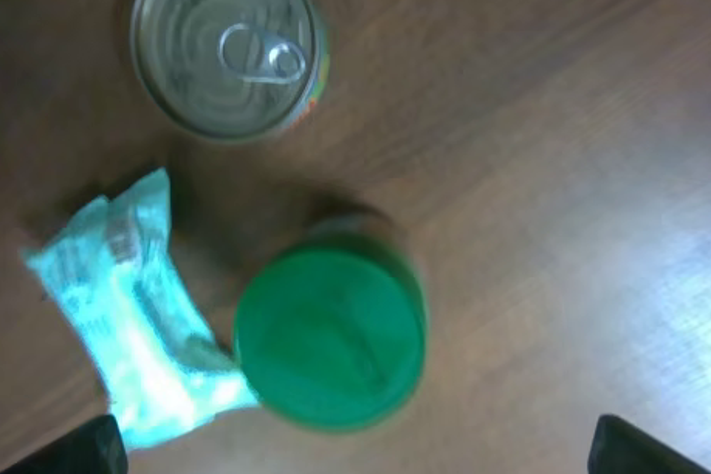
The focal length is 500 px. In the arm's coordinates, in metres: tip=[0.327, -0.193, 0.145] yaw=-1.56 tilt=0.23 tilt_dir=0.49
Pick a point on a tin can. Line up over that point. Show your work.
Tin can: at (228, 34)
Where the gripper would land: (383, 318)
Offset right in the picture ~ -0.066 m
Offset up in the picture ~ 0.096 m
Picture right, in the arm's axes = (cos(yaw), sin(yaw)) = (cos(-1.56), sin(-1.56)) = (0.011, -1.000)
Picture up, in the arm's axes = (-sin(yaw), cos(yaw)) = (1.000, 0.011)
Move = offset right * picture right + offset up * picture up = -0.066 * (0.011, -1.000) + 0.096 * (1.000, 0.011) = (0.095, 0.067) m
Goal = tip + move = (0.327, -0.193) + (0.095, 0.067) = (0.422, -0.126) m
Length of the move = sqrt(0.095**2 + 0.067**2) = 0.116 m
Already lined up (within 0.02 m)? 0.116 >= 0.02, so no
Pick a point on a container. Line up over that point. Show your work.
Container: at (330, 312)
Where the gripper would land: (383, 318)
Offset right in the picture ~ -0.017 m
Offset up in the picture ~ 0.001 m
Picture right, in the arm's axes = (cos(yaw), sin(yaw)) = (cos(-1.56), sin(-1.56)) = (0.011, -1.000)
Picture up, in the arm's axes = (-sin(yaw), cos(yaw)) = (1.000, 0.011)
Move = offset right * picture right + offset up * picture up = -0.017 * (0.011, -1.000) + 0.001 * (1.000, 0.011) = (0.001, 0.017) m
Goal = tip + move = (0.327, -0.193) + (0.001, 0.017) = (0.328, -0.176) m
Length of the move = sqrt(0.001**2 + 0.017**2) = 0.017 m
Already lined up (within 0.02 m)? 0.017 < 0.02, so yes
